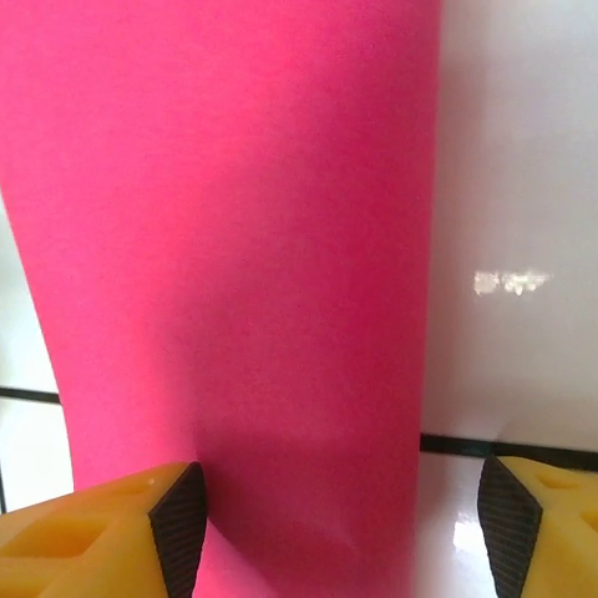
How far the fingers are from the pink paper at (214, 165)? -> The gap from the gripper tips to the pink paper is around 6.4cm.
